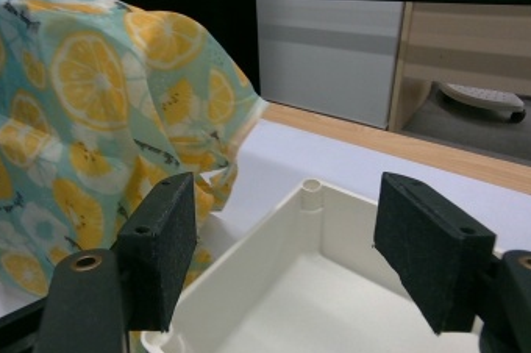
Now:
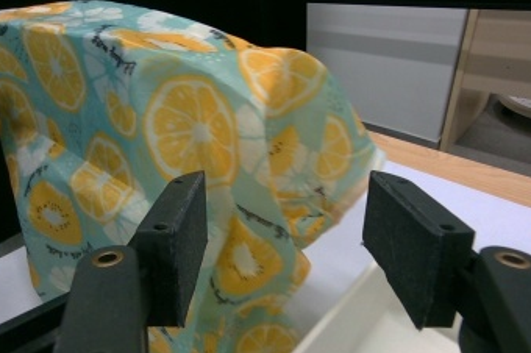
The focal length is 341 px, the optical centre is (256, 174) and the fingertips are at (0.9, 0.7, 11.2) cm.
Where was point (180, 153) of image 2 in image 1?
[84, 98]
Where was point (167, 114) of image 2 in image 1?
[71, 66]
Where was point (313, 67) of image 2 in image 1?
[193, 28]
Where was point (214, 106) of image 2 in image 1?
[106, 56]
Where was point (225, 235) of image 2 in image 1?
[131, 170]
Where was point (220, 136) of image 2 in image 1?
[114, 81]
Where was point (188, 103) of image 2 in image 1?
[87, 56]
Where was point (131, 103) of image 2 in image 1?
[40, 58]
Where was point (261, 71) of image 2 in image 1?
[143, 27]
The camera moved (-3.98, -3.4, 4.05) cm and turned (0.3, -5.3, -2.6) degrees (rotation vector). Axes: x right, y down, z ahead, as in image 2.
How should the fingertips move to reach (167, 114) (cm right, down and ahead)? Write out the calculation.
In image 1: (71, 66)
Lens distortion: small
Without the rotation = (71, 66) rotated by (-0.3, 5.3, 2.6) degrees = (115, 65)
Disparity in x = 115 - 167 = -52 px
Pixels from centre = 115 - 256 = -141 px
Depth = (focal length · move right - pixels from centre · move ahead) / disparity = (341 · (-3.98) - (-141) · 4.05) / (-52) = (-1357.18 - (-571.05)) / (-52) = -786.13 / (-52) = 15.1 cm
Right of the camera = (x - centre x) · depth / focal length = (167 - 256) · 15.1 / 341 = -3.9 cm
Down from the camera = (y - centre y) · depth / focal length = (114 - 174) · 15.1 / 341 = -2.7 cm
From the fingertips = (right, down, depth) - fingertips = (-3.9, -2.7, 15.1) - (0.9, 0.7, 11.2) = (-4.8, -3.4, 3.9) cm
Between the fingers? no
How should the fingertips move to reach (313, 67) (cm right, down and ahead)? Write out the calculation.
In image 1: (193, 28)
Lens distortion: small
Without the rotation = (193, 28) rotated by (-0.3, 5.3, 2.6) degrees = (232, 30)
Disparity in x = 232 - 313 = -81 px
Pixels from centre = 232 - 256 = -24 px
Depth = (focal length · move right - pixels from centre · move ahead) / disparity = (341 · (-3.98) - (-24) · 4.05) / (-81) = (-1357.18 - (-97.2)) / (-81) = -1259.98 / (-81) = 15.6 cm
Right of the camera = (x - centre x) · depth / focal length = (313 - 256) · 15.6 / 341 = 2.6 cm
Down from the camera = (y - centre y) · depth / focal length = (67 - 174) · 15.6 / 341 = -4.9 cm
From the fingertips = (right, down, depth) - fingertips = (2.6, -4.9, 15.6) - (0.9, 0.7, 11.2) = (1.7, -5.6, 4.4) cm
Between the fingers? no
